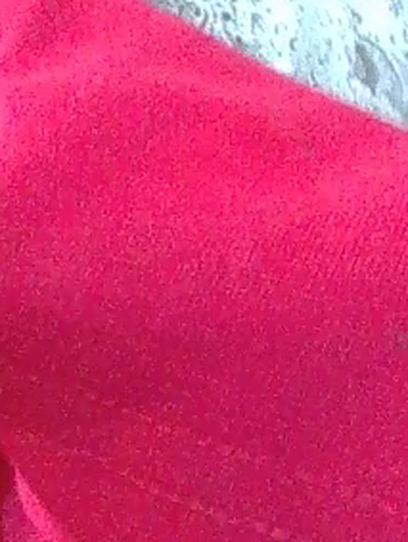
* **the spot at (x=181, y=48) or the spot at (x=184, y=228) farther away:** The spot at (x=181, y=48).
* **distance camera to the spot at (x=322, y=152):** 0.111m.
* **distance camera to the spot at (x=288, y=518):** 0.093m.
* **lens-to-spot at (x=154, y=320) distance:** 0.098m.
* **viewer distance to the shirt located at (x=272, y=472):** 0.095m.
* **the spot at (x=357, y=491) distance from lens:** 0.094m.
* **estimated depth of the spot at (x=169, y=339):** 0.098m.
